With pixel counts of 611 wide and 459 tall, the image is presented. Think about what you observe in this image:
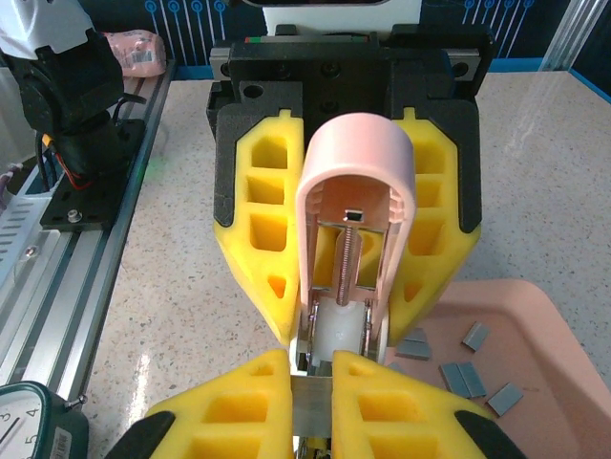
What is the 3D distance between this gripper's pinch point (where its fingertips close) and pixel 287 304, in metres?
0.018

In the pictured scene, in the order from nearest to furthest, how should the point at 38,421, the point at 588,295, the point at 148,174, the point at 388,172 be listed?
the point at 388,172
the point at 38,421
the point at 588,295
the point at 148,174

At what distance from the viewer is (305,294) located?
0.097 metres

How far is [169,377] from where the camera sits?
11.09 inches

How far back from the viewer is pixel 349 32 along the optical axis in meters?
0.131

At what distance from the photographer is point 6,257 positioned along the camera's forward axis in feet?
1.159

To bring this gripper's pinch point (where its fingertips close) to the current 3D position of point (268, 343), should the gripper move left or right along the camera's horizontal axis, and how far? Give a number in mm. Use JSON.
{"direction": "left", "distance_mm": 32}

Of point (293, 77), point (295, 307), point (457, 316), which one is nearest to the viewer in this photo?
point (295, 307)

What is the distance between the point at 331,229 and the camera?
0.095 m

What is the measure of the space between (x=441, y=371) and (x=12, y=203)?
46.4cm

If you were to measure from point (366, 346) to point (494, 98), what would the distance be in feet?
2.053

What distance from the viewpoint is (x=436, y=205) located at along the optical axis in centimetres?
10.8

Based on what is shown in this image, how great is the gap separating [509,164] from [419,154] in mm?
435

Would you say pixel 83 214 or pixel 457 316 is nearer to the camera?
pixel 457 316

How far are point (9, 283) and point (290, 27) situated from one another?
35.4cm

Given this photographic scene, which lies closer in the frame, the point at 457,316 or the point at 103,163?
the point at 457,316

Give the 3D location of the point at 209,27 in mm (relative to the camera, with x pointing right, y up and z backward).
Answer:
(-165, 349, -629)

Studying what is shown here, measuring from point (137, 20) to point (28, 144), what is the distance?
281 millimetres

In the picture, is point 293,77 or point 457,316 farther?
point 457,316

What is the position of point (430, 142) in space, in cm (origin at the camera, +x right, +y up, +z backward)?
(3.6, 2.6, -10.8)

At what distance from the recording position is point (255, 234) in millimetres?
109

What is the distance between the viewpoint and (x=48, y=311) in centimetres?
31.7

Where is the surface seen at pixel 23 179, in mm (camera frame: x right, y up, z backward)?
(-334, 64, -435)

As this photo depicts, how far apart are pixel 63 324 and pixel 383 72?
32.3cm

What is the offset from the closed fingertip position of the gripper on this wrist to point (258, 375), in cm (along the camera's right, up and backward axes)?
(-1.2, 0.5, 1.4)

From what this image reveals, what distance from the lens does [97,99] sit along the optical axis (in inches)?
14.09

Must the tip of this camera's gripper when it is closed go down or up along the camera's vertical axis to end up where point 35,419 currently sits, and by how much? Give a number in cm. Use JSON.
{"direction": "down", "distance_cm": 7.6}
